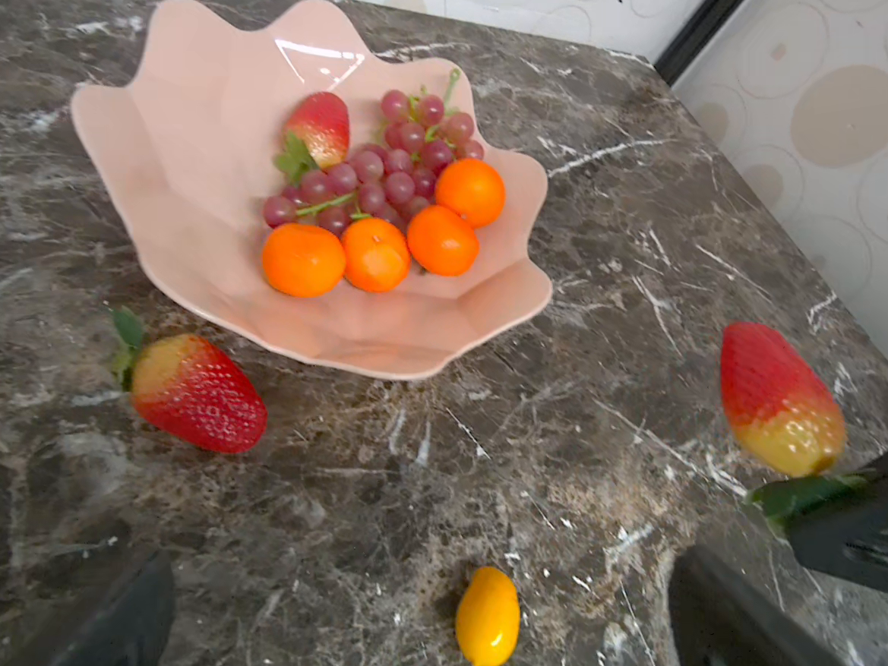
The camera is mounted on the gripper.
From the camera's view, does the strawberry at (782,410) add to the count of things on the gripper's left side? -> No.
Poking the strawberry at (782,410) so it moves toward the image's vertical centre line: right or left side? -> Right.
